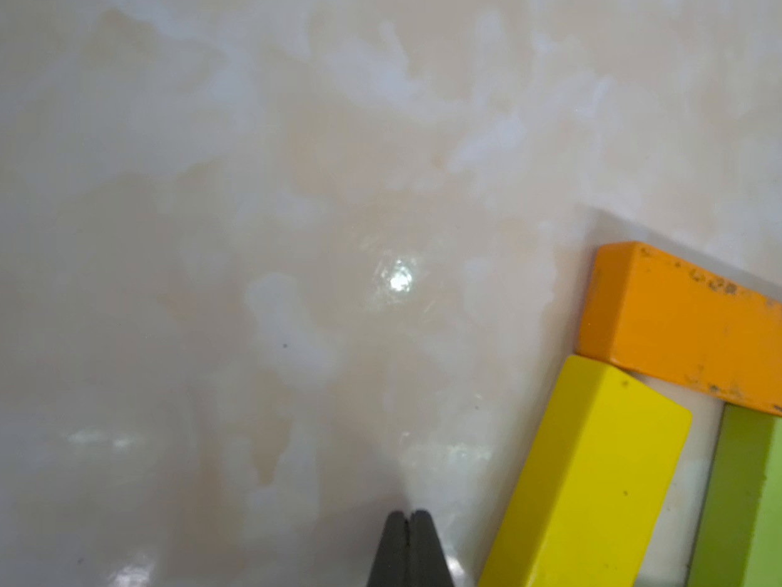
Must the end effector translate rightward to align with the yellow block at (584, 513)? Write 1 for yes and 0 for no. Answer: 1
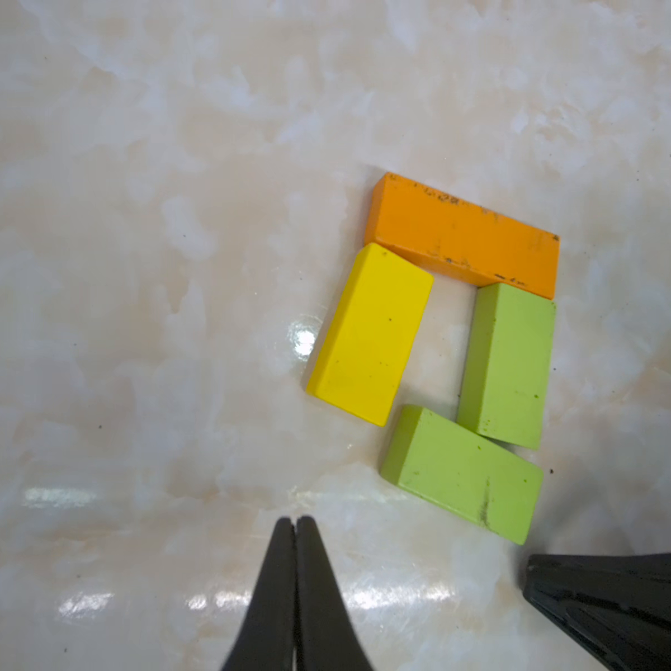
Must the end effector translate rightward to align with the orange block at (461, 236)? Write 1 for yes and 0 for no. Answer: 1
